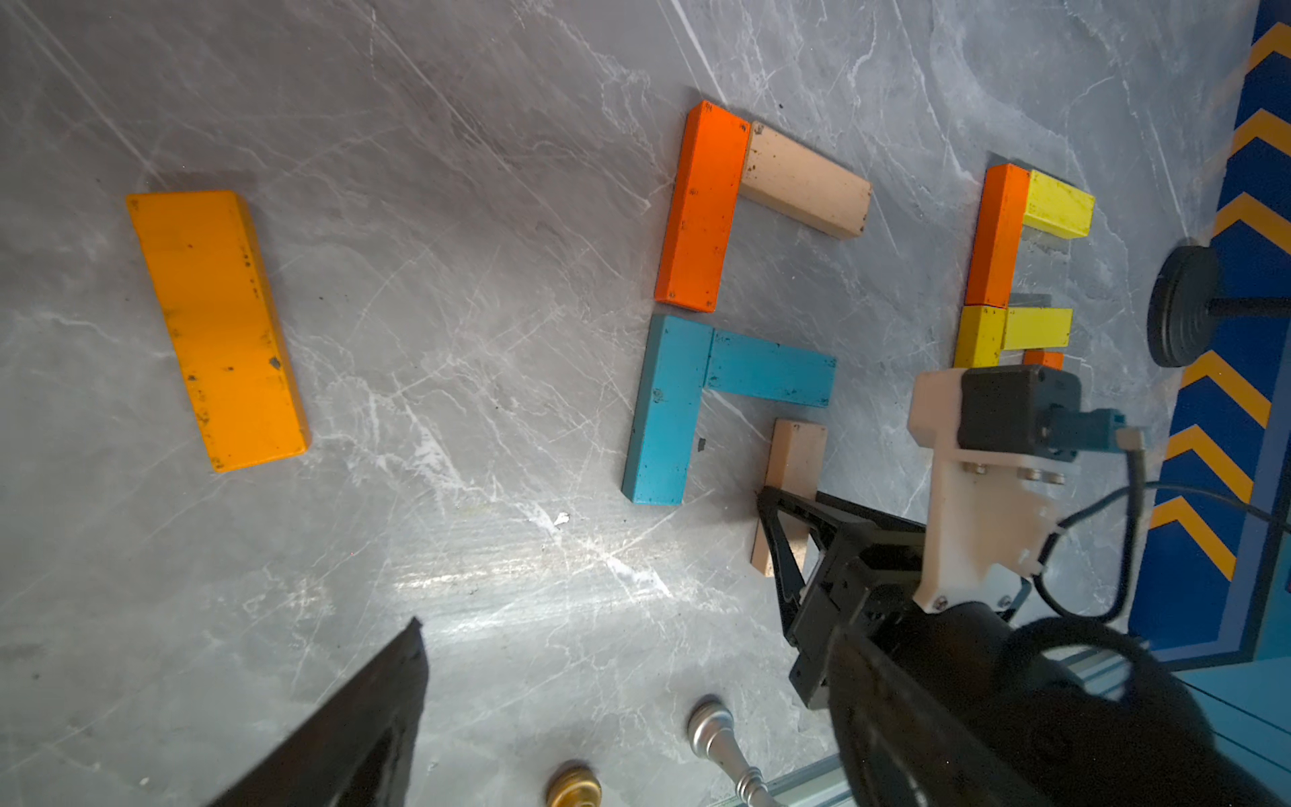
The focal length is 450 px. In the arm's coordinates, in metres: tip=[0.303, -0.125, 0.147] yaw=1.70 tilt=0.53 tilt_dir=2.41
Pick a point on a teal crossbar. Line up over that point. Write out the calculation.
Teal crossbar: pixel (768, 374)
Going straight down, the gripper lands at: (517, 474)
Error right in the picture ≈ 0.135 m
Error up in the picture ≈ 0.040 m
Picture right, in the arm's axes = (cos(yaw), sin(yaw)) = (cos(1.70), sin(1.70)) = (-0.129, 0.992)
Picture up, in the arm's axes = (-sin(yaw), cos(yaw)) = (-0.992, -0.129)
Move = error right * picture right + error up * picture up = 0.135 * (-0.129, 0.992) + 0.040 * (-0.992, -0.129) = (-0.057, 0.129) m
Goal = tip + move = (0.303, -0.125) + (-0.057, 0.129) = (0.246, 0.004) m
Length of the move = sqrt((-0.057)^2 + 0.129^2) = 0.141 m
Lined up before moving (within 0.02 m)? 0.141 >= 0.02, so no
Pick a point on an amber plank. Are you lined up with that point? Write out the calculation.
Amber plank: pixel (217, 329)
Going straight down, the gripper lands at: (517, 474)
Error right in the picture ≈ -0.101 m
Error up in the picture ≈ 0.063 m
Picture right, in the arm's axes = (cos(yaw), sin(yaw)) = (cos(1.70), sin(1.70)) = (-0.129, 0.992)
Picture up, in the arm's axes = (-sin(yaw), cos(yaw)) = (-0.992, -0.129)
Move = error right * picture right + error up * picture up = -0.101 * (-0.129, 0.992) + 0.063 * (-0.992, -0.129) = (-0.049, -0.108) m
Goal = tip + move = (0.303, -0.125) + (-0.049, -0.108) = (0.254, -0.233) m
Length of the move = sqrt((-0.049)^2 + (-0.108)^2) = 0.119 m
Lined up (within 0.02 m)? 0.119 >= 0.02, so no
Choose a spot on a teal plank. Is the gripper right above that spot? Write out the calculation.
Teal plank: pixel (663, 412)
Going straight down, the gripper lands at: (517, 474)
Error right in the picture ≈ 0.071 m
Error up in the picture ≈ 0.025 m
Picture right, in the arm's axes = (cos(yaw), sin(yaw)) = (cos(1.70), sin(1.70)) = (-0.129, 0.992)
Picture up, in the arm's axes = (-sin(yaw), cos(yaw)) = (-0.992, -0.129)
Move = error right * picture right + error up * picture up = 0.071 * (-0.129, 0.992) + 0.025 * (-0.992, -0.129) = (-0.034, 0.067) m
Goal = tip + move = (0.303, -0.125) + (-0.034, 0.067) = (0.269, -0.058) m
Length of the move = sqrt((-0.034)^2 + 0.067^2) = 0.075 m
Lined up (within 0.02 m)? 0.075 >= 0.02, so no
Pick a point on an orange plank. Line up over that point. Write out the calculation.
Orange plank: pixel (701, 205)
Going straight down, the gripper lands at: (517, 474)
Error right in the picture ≈ 0.089 m
Error up in the picture ≈ 0.120 m
Picture right, in the arm's axes = (cos(yaw), sin(yaw)) = (cos(1.70), sin(1.70)) = (-0.129, 0.992)
Picture up, in the arm's axes = (-sin(yaw), cos(yaw)) = (-0.992, -0.129)
Move = error right * picture right + error up * picture up = 0.089 * (-0.129, 0.992) + 0.120 * (-0.992, -0.129) = (-0.131, 0.073) m
Goal = tip + move = (0.303, -0.125) + (-0.131, 0.073) = (0.172, -0.052) m
Length of the move = sqrt((-0.131)^2 + 0.073^2) = 0.150 m
Lined up before moving (within 0.02 m)? 0.150 >= 0.02, so no
